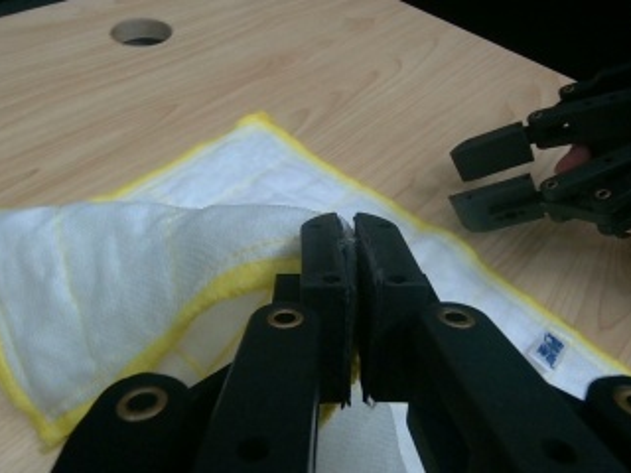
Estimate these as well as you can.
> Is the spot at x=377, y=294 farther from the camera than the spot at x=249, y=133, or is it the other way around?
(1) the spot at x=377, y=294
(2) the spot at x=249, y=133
(2)
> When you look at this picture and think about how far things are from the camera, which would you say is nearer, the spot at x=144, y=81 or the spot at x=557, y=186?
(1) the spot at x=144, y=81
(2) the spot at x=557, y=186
(2)
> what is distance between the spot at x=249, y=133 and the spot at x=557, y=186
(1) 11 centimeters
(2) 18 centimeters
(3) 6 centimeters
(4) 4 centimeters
(2)
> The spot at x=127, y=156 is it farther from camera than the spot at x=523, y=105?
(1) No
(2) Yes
(1)
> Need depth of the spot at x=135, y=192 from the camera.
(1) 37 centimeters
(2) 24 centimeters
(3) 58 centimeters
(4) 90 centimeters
(2)
